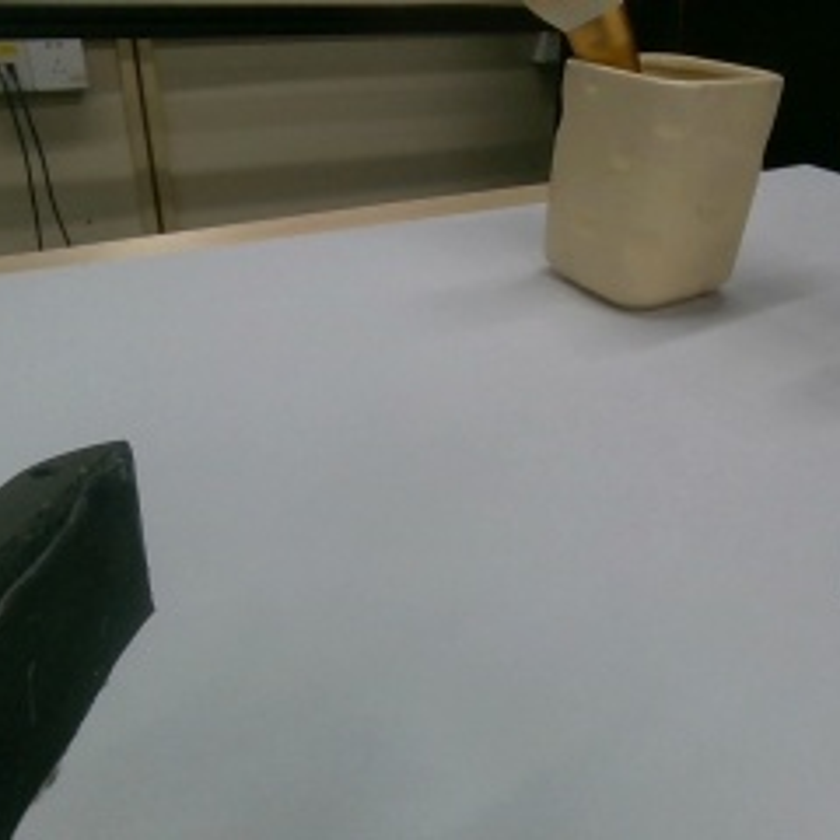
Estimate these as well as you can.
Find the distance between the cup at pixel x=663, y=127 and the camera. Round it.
Its depth is about 33 cm.

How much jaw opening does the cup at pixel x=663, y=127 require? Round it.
10 cm or so.

